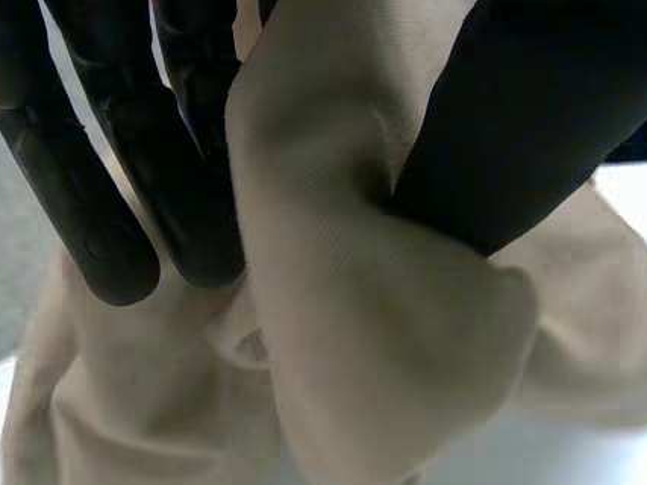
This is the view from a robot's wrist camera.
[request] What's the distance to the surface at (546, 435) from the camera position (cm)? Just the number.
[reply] 30.8
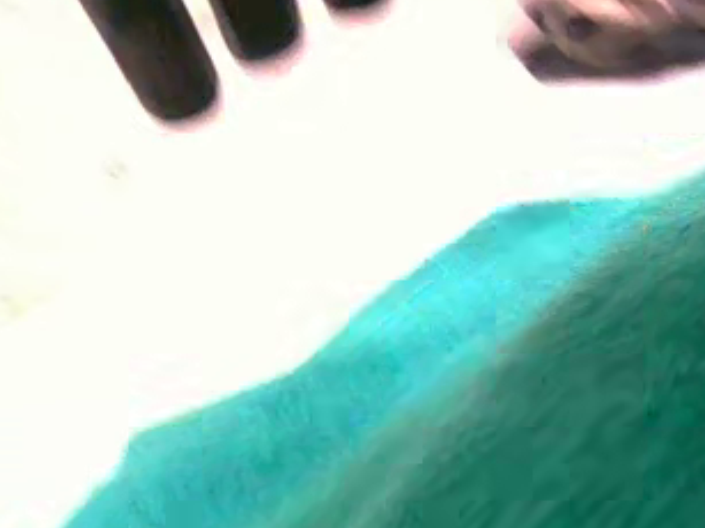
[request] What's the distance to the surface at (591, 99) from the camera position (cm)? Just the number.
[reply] 60.5
